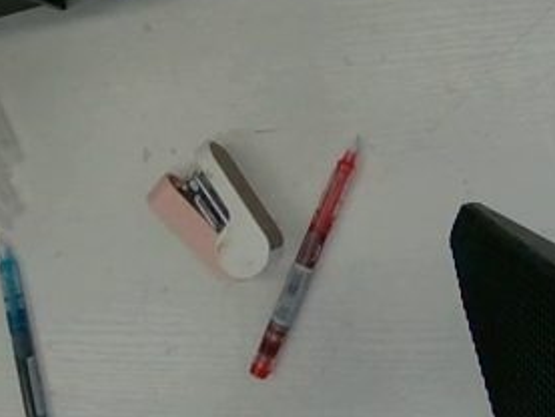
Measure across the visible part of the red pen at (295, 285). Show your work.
Physical size ≈ 12.2 cm
Edge pixels: (258, 377), (357, 138)
Size in the image = √((357 - 258)² + (377 - 138)²) = 259 px
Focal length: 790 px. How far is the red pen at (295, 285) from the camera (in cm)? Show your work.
Distance = focal length · physical size / size in the image = 790 · 12.2 / 259 = 37.2 cm
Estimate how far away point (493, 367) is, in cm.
12.6
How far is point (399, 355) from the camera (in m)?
0.361
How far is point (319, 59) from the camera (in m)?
0.379
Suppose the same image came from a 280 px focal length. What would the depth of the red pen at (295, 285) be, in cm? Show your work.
Distance = focal length · physical size / size in the image = 280 · 12.2 / 259 = 13.2 cm
